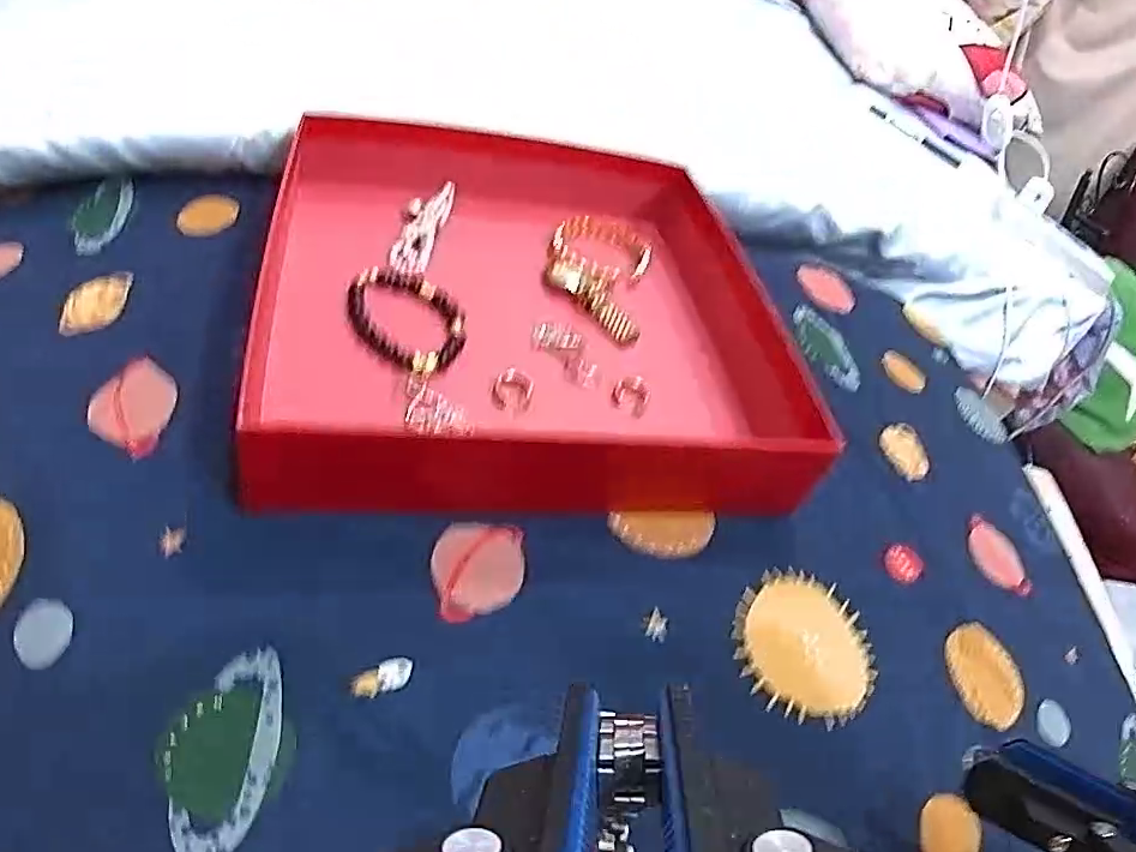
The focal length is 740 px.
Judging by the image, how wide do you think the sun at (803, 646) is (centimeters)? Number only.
7

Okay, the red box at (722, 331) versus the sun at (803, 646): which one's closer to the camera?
sun

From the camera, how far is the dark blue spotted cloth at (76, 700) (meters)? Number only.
0.19

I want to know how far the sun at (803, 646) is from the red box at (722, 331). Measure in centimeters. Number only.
18

